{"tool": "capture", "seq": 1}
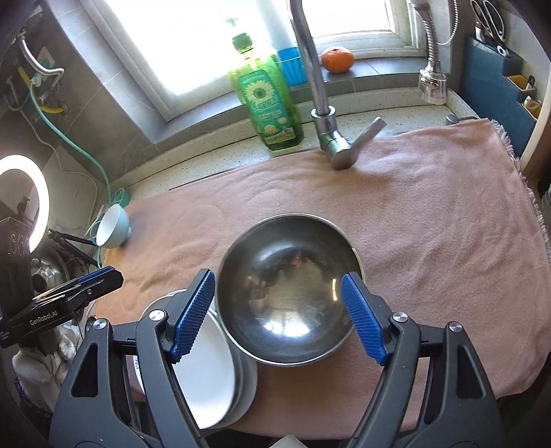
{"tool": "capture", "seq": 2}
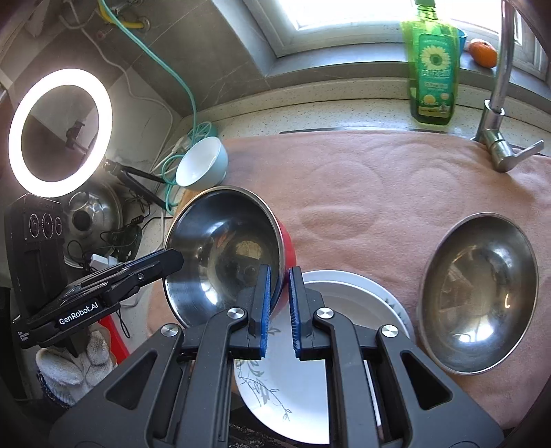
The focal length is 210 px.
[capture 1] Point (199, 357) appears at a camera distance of 8.9 inches.
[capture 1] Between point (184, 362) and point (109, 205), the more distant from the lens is point (109, 205).
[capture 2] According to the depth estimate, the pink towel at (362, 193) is 10.3 inches from the camera.
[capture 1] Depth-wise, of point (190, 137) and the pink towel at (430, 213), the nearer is the pink towel at (430, 213).
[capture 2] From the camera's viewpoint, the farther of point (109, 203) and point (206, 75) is point (109, 203).
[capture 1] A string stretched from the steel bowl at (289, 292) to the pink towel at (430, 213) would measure 8.2 inches.
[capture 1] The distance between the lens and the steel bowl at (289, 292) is 8.1 inches.
